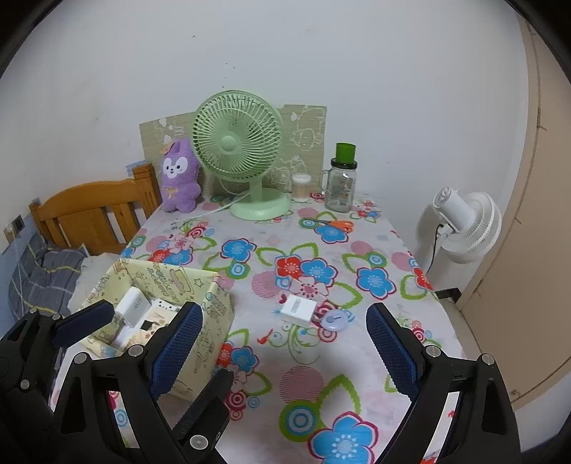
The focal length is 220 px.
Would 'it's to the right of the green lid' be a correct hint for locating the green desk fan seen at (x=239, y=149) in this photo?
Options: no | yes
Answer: no
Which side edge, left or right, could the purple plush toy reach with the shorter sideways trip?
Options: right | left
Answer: left
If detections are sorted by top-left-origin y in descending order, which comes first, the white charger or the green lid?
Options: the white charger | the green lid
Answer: the white charger
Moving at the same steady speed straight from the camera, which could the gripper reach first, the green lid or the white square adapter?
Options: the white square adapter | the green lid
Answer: the white square adapter
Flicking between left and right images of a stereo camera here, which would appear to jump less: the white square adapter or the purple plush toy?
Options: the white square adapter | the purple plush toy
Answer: the purple plush toy
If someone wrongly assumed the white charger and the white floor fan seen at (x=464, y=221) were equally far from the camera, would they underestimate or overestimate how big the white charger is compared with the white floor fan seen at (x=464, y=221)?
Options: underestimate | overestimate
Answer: overestimate
